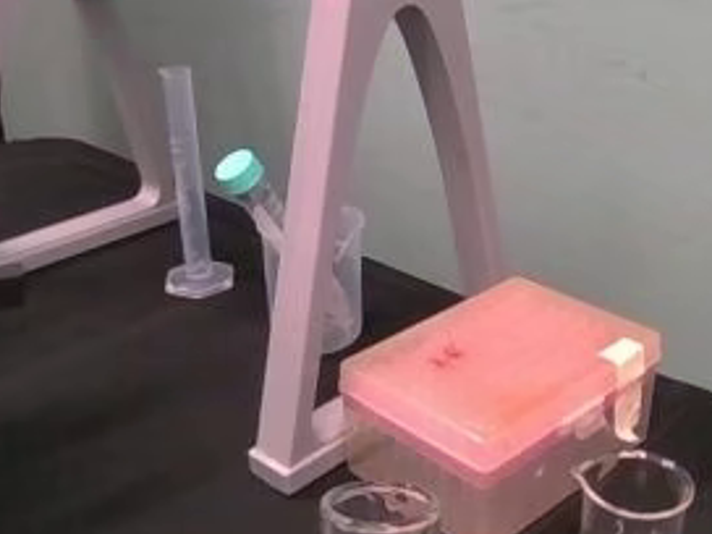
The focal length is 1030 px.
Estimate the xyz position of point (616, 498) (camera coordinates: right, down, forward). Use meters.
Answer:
(0.095, 0.084, 0.380)

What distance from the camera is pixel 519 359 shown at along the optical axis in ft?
1.418

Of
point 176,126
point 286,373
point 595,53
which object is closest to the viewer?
point 286,373

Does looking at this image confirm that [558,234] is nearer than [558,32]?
No

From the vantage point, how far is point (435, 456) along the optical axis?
401 millimetres

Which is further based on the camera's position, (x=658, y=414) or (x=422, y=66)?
(x=658, y=414)

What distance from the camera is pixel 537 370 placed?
1.391 feet

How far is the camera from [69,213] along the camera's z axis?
0.728 meters

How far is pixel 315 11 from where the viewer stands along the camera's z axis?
0.395m

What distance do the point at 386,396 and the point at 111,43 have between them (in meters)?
0.334

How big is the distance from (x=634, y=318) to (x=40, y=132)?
937 mm

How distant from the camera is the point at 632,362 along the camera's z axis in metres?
0.434

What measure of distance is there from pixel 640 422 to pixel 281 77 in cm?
71.2

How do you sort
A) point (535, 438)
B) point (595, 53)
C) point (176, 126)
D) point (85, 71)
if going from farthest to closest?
1. point (85, 71)
2. point (595, 53)
3. point (176, 126)
4. point (535, 438)

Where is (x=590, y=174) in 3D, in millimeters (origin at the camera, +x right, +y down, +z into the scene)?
(186, -75, 822)

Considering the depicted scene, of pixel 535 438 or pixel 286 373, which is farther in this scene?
pixel 286 373

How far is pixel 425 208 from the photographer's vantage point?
95.6cm

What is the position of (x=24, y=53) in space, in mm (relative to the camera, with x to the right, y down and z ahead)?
(-458, -296, 1407)

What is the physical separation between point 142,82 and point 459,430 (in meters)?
0.368

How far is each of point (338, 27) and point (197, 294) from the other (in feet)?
0.848

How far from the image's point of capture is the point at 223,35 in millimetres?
1125

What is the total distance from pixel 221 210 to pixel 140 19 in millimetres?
596

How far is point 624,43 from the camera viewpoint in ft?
2.493
